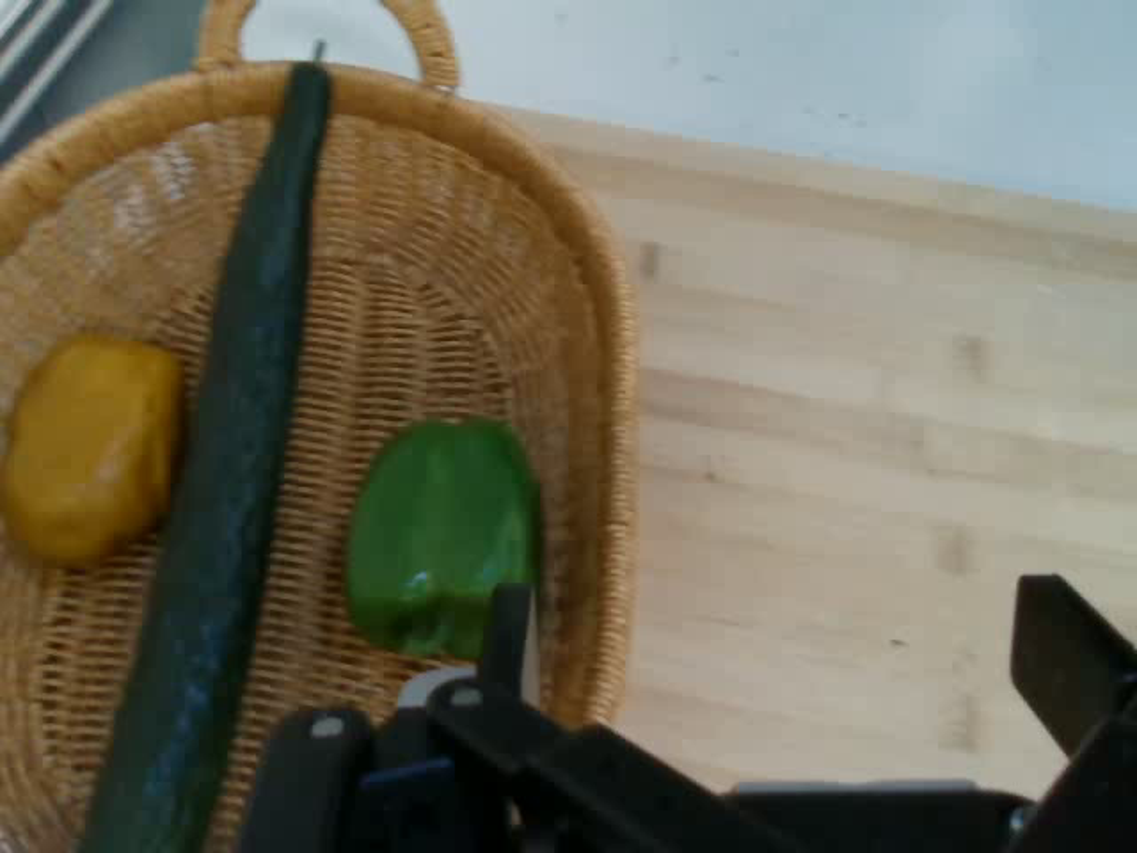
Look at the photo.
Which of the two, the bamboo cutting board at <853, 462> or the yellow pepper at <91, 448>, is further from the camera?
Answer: bamboo cutting board
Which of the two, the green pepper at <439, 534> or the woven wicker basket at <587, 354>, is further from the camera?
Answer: woven wicker basket
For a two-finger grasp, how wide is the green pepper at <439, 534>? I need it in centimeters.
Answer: 6.7
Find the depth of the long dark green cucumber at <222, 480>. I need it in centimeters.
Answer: 37.7
